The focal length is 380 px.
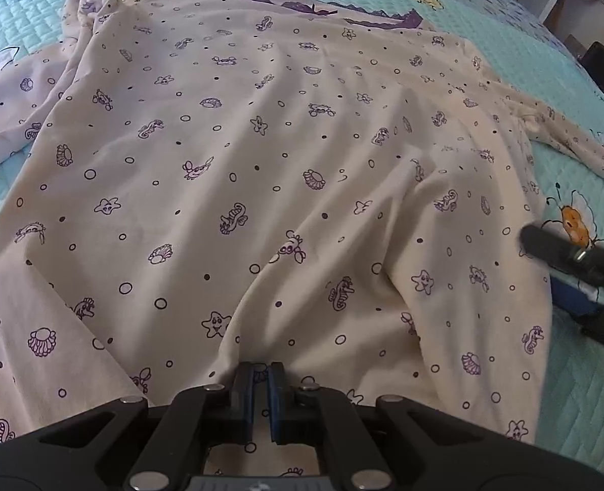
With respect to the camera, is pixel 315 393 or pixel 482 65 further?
pixel 482 65

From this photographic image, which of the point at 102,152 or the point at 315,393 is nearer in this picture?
the point at 315,393

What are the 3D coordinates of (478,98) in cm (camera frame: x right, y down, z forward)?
(17.6, -14.5, 32.1)

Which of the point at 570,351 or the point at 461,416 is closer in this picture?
the point at 461,416

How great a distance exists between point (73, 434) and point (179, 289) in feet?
0.30

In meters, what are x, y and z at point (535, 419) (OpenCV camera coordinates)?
(0.125, 0.086, 0.153)

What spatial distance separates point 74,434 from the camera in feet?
0.21

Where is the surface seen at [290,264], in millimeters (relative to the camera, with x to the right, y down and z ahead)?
(-5, 9, 169)

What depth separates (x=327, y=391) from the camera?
9.8 cm

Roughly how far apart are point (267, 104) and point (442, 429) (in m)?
0.20

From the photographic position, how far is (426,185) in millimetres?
216

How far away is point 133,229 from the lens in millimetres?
161

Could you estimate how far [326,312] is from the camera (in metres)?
0.16

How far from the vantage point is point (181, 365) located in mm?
139

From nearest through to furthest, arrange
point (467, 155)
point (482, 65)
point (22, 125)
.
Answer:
point (22, 125), point (467, 155), point (482, 65)

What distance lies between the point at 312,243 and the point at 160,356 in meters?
0.09

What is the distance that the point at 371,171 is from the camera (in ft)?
0.70

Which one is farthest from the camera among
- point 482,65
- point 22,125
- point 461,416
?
point 482,65

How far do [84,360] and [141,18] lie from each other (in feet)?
0.94

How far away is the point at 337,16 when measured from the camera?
1.152ft

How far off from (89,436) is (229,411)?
0.04m

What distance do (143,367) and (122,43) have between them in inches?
9.15

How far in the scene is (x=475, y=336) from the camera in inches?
6.70
